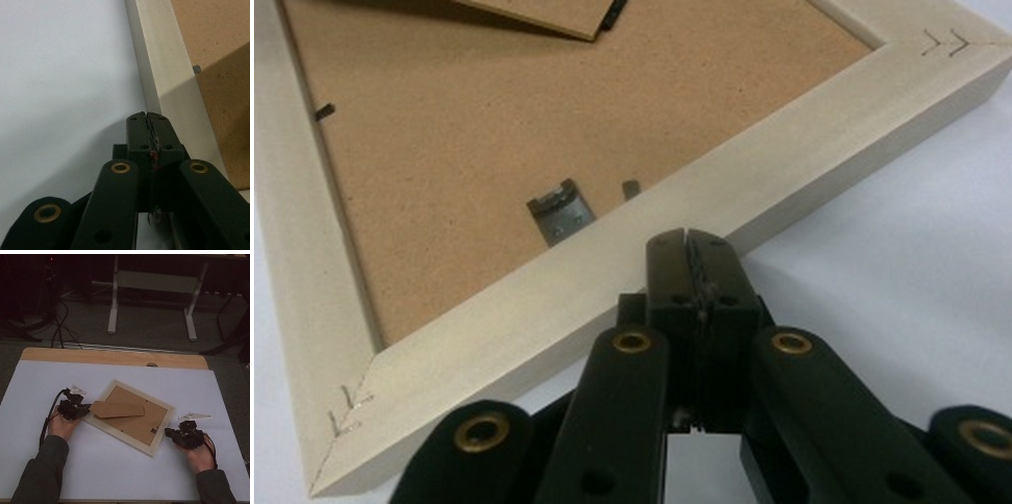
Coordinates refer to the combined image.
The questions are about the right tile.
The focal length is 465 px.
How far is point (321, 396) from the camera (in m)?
0.106
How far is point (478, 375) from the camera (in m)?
0.095
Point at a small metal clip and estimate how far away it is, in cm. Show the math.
Location: (561, 211)
Endpoints: (538, 225), (582, 199)
Span in the image = sqrt((582 - 538)^2 + (225 - 199)^2) = 51 px
True span ≈ 1.5 cm
Depth = focal length * true span / span in the image = 465 * 1.5 / 51 = 13.7 cm
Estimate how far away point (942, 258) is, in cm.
11.5
